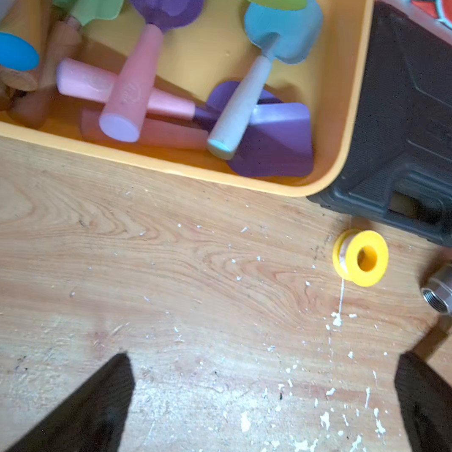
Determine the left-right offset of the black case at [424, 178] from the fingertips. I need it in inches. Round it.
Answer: 6 in to the right
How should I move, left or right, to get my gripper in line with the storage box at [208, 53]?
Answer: left
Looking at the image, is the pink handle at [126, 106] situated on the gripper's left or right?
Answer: left
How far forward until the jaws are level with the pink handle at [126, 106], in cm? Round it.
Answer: ~14 cm
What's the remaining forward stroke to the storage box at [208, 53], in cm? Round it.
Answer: ~25 cm
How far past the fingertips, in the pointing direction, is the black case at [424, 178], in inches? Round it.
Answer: ~8 in
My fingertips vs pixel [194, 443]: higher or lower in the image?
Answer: higher
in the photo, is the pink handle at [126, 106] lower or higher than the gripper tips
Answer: higher
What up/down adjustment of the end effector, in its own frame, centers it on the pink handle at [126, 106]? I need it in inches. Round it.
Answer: 2 in up
